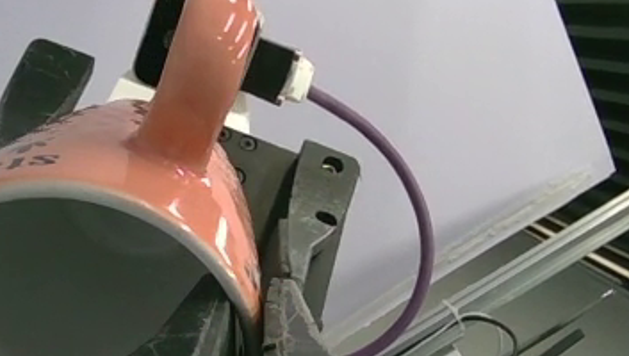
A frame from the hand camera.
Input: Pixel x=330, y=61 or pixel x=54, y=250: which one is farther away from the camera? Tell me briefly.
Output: Pixel x=330, y=61 is the more distant one.
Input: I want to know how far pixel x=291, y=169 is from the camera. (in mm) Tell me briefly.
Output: Depth: 276 millimetres.
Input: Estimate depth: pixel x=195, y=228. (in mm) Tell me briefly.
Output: Close to 121 millimetres.
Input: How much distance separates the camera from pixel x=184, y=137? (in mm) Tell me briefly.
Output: 133 millimetres from the camera.
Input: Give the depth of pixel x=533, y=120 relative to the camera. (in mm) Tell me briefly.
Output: Roughly 959 millimetres.
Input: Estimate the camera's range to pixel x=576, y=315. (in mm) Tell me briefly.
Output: It's roughly 4236 millimetres from the lens.
